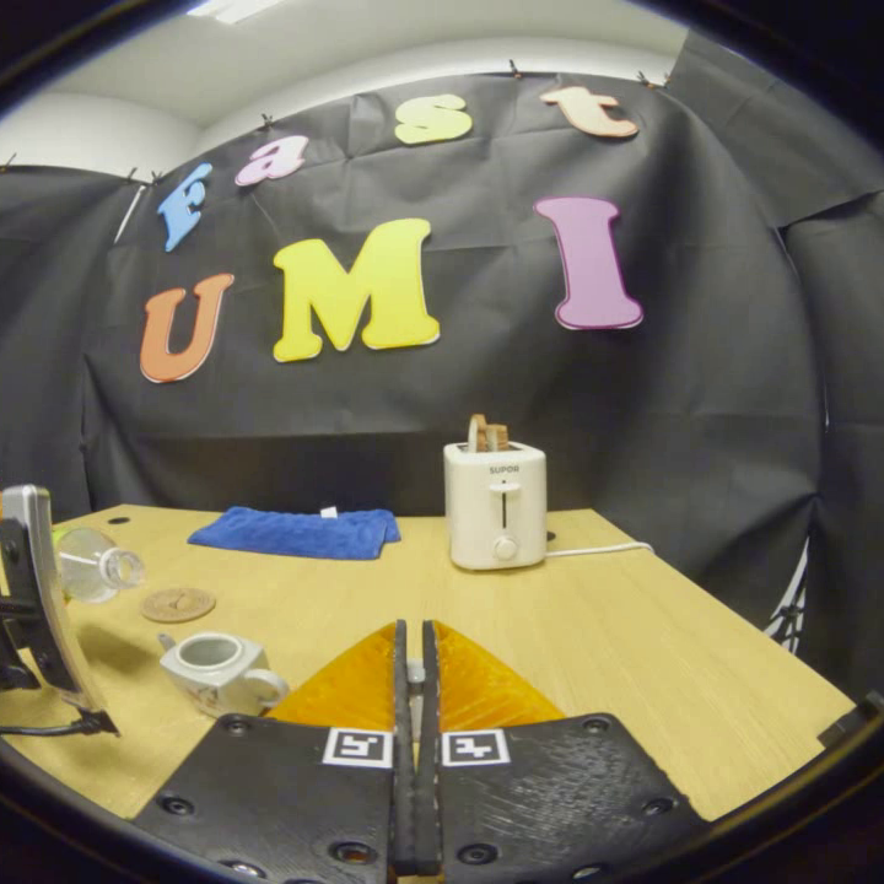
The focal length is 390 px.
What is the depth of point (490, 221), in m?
0.630
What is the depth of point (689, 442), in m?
0.562
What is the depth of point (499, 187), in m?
0.620
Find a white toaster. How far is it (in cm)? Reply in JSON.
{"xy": [495, 505], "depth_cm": 45.3}
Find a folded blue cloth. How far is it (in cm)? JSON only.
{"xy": [296, 532], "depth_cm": 61.4}
